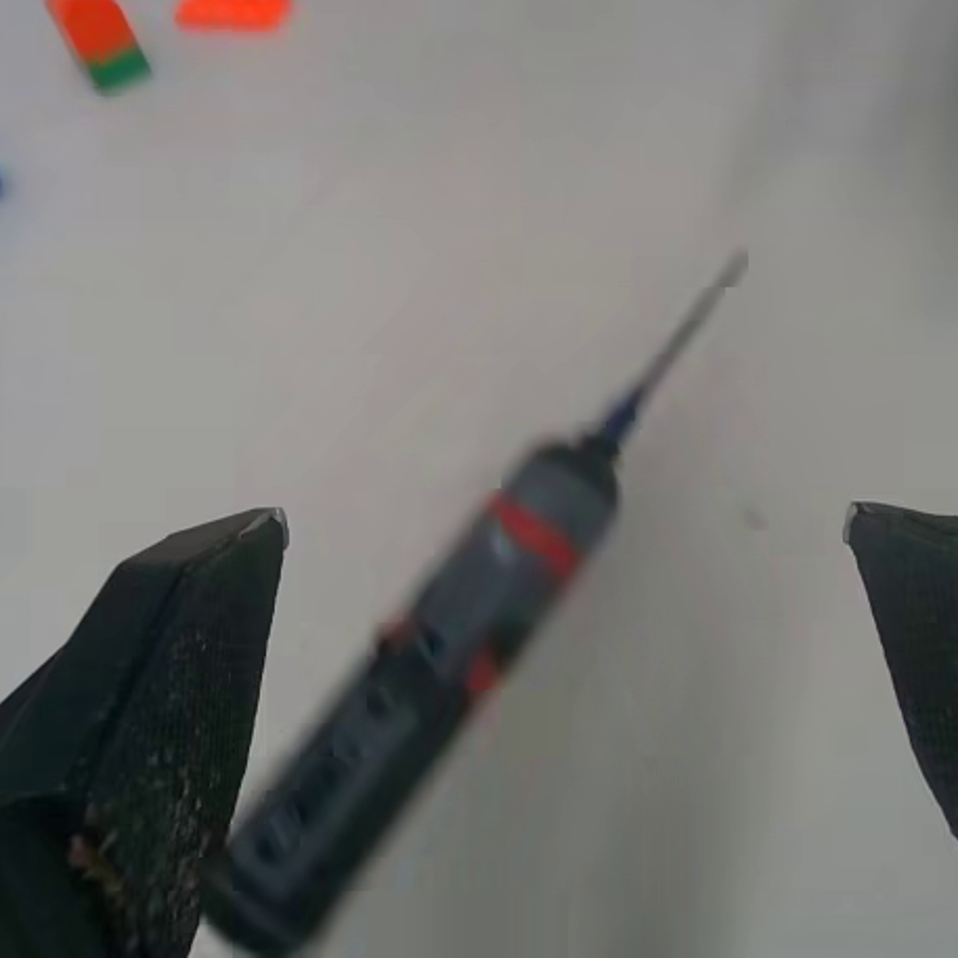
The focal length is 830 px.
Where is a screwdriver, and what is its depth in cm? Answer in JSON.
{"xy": [294, 858], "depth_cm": 11.9}
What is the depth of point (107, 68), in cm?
43.2
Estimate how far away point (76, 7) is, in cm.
40.8
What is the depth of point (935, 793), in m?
0.084
